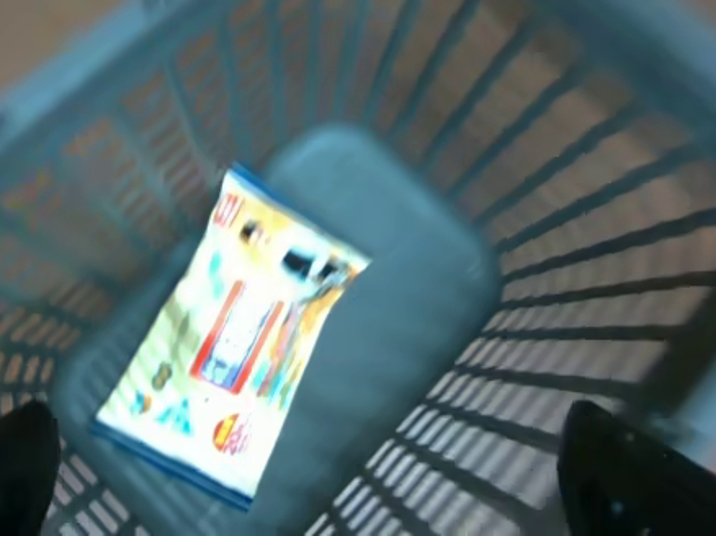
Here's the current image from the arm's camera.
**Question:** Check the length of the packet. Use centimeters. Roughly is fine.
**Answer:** 22 centimetres

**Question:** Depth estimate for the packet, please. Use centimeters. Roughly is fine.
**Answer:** 41 centimetres

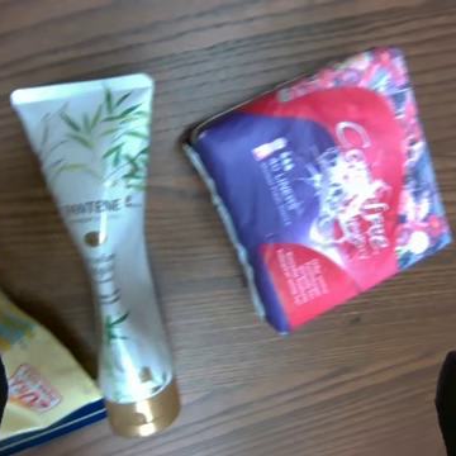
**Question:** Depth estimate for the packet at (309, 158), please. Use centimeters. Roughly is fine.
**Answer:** 21 centimetres

